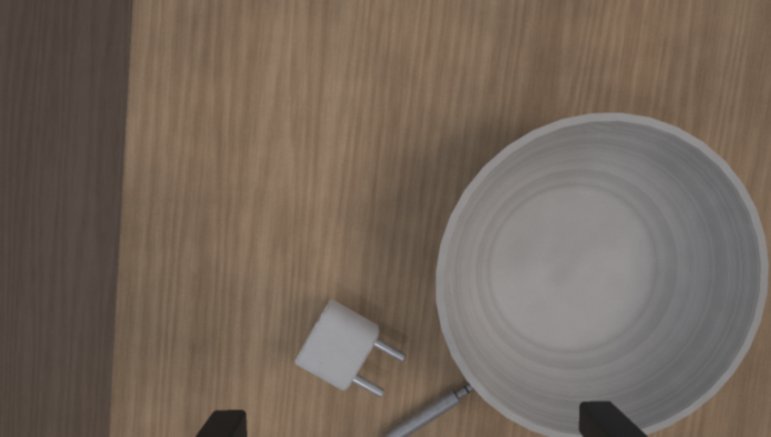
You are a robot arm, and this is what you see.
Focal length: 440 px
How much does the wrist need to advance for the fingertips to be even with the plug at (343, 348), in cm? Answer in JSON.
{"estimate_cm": 5.3}

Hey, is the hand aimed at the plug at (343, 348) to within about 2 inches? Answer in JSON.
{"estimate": true}

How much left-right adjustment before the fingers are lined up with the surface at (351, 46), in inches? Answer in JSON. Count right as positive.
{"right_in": -0.9}

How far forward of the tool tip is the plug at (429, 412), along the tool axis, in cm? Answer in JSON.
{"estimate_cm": 6.5}

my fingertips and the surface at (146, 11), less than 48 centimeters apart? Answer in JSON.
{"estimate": true}

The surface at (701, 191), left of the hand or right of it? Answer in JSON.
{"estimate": "right"}

